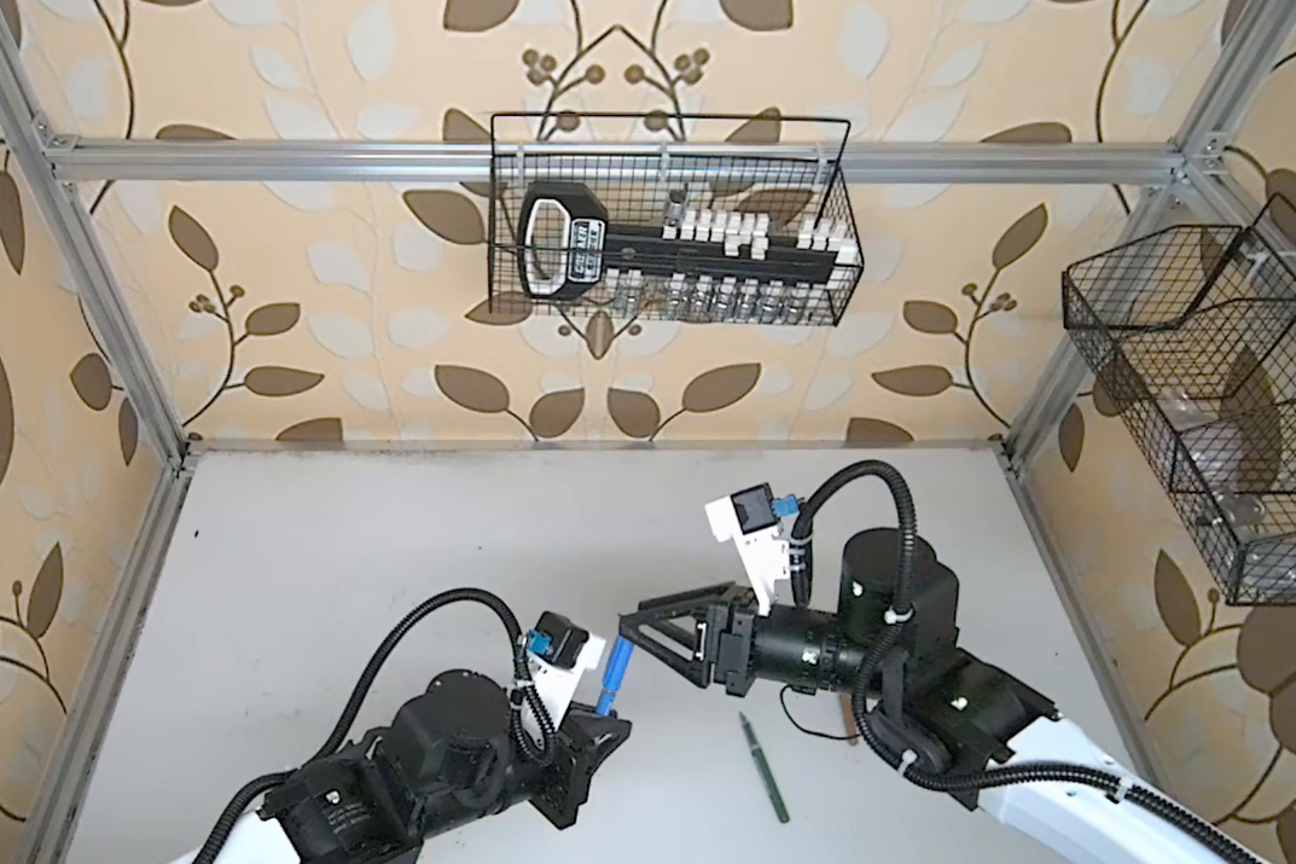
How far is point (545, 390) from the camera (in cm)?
119.4
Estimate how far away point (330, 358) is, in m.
1.148
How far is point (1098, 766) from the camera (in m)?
0.511
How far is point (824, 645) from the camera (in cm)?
62.6
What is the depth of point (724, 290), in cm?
88.2
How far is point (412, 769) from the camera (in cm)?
53.8
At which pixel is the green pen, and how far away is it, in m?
(768, 784), 0.913 m
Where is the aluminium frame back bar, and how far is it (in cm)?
(771, 160), 91.5 cm
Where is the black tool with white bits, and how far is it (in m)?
(728, 238), 0.832 m
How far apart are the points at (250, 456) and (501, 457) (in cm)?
34.5
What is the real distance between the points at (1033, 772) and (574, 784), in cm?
28.4
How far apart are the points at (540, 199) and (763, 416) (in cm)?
53.1
